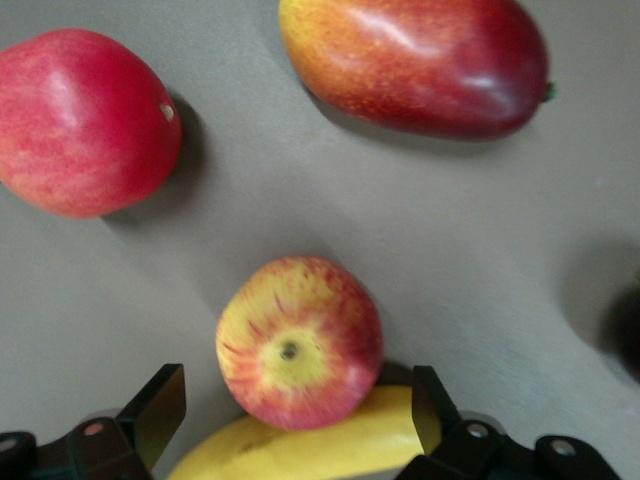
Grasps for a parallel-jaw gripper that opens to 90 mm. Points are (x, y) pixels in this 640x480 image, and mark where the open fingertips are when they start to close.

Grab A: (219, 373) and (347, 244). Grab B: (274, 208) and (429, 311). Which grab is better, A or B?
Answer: A

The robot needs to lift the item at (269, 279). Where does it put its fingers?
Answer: [[214, 304], [395, 360]]

